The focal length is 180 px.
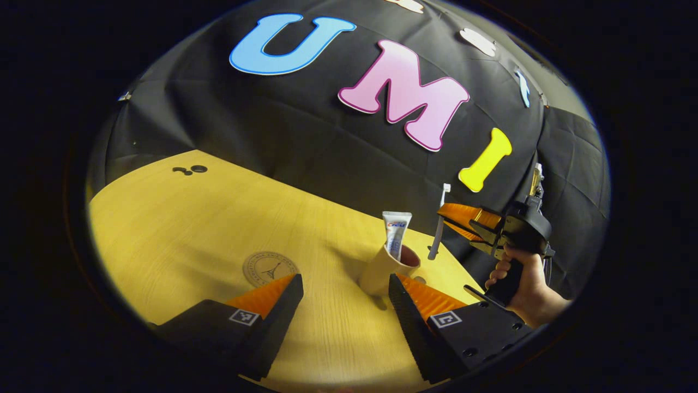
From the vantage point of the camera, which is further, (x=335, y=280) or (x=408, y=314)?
(x=335, y=280)

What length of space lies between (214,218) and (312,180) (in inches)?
12.59

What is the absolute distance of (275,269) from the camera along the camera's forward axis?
0.243 metres

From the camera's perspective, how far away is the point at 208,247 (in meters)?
0.200

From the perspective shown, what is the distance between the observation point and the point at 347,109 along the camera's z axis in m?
0.404

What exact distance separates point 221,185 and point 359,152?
15.42 inches

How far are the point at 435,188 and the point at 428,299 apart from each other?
53.9 cm

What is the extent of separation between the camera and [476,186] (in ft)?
1.853

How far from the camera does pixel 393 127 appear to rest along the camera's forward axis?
1.438 feet

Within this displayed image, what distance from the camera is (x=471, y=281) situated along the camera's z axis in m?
0.474

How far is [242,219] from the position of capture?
30.3 centimetres

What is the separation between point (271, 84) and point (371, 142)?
0.343 m

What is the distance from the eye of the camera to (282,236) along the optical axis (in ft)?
1.058

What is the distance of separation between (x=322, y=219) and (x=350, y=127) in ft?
0.956

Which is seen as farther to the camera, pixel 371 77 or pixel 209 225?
pixel 371 77

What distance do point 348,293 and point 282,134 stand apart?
1.522ft

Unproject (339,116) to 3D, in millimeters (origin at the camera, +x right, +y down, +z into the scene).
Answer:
(-27, -254, 413)

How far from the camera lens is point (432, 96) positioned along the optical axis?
0.385 meters

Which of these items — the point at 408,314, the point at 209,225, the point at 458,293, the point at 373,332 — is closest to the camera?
the point at 408,314

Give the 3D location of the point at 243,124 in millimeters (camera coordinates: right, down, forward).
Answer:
(-308, -253, 393)

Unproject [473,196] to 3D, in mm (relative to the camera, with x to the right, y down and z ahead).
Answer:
(507, -23, 590)

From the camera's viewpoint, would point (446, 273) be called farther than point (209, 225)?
Yes

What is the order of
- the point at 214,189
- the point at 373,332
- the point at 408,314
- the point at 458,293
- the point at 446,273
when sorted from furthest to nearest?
the point at 446,273 > the point at 458,293 > the point at 214,189 > the point at 373,332 > the point at 408,314
